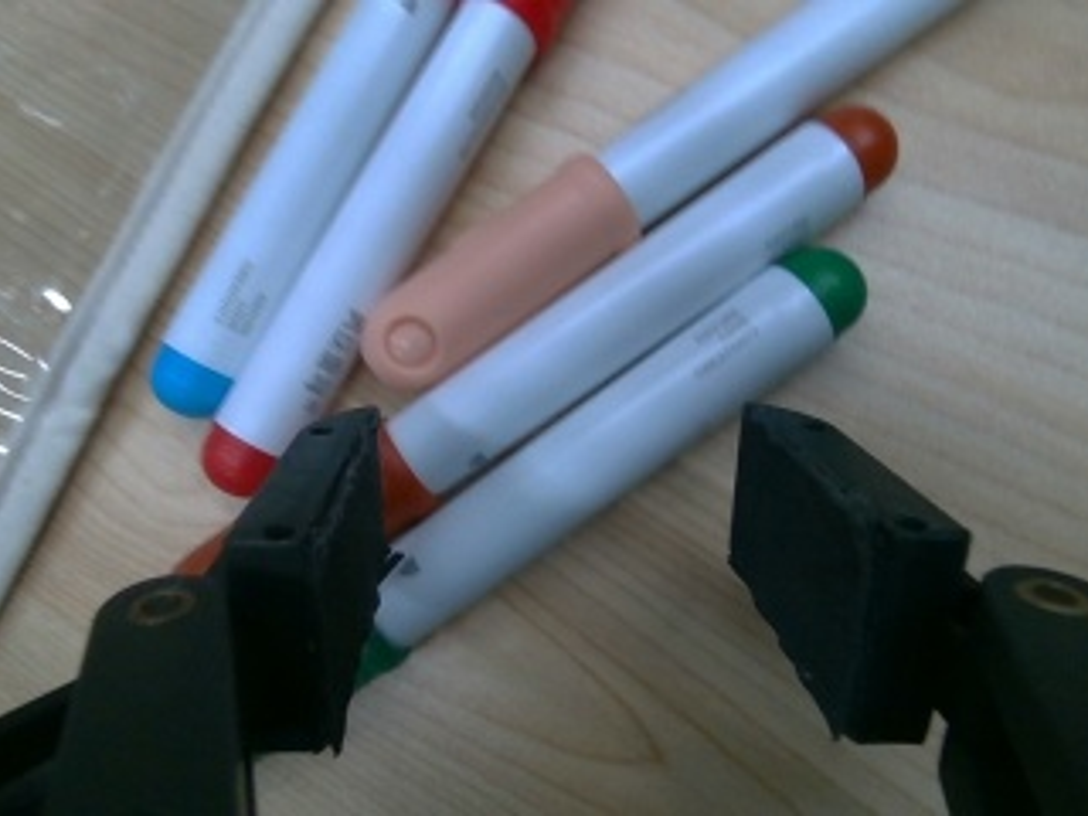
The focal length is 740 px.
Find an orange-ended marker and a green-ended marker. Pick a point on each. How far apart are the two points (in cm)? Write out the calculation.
Orange-ended marker: pixel (664, 283), depth ≈ 11.1 cm
Green-ended marker: pixel (630, 423), depth ≈ 11.0 cm
Gap across the image ≈ 2.2 cm
Depth gap = 11.1 - 11.0 = 0.1 cm
Total distance = √(gap across the image² + depth gap²) = √(2.2² + 0.1²) = 2.2 cm
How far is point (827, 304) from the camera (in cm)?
10.8
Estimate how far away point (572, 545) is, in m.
0.122
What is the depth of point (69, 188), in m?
0.143
